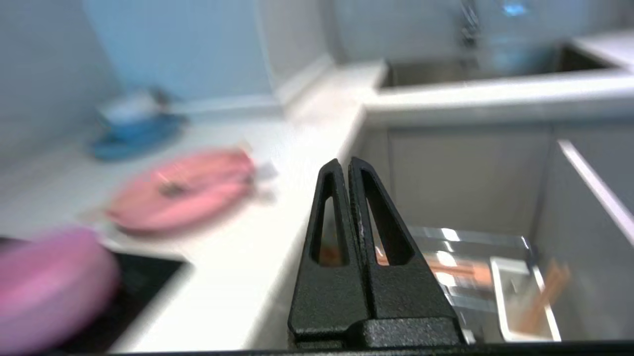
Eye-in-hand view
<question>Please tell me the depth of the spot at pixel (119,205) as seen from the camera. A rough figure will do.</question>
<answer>From where the picture was taken, the spot at pixel (119,205) is about 41 centimeters away.</answer>
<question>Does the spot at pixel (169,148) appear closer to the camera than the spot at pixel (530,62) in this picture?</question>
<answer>Yes.</answer>
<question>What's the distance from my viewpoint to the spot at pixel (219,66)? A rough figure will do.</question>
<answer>The camera sees the spot at pixel (219,66) at a depth of 70 centimeters.</answer>
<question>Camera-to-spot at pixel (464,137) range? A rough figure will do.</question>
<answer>In camera coordinates, the spot at pixel (464,137) has a depth of 68 centimeters.</answer>
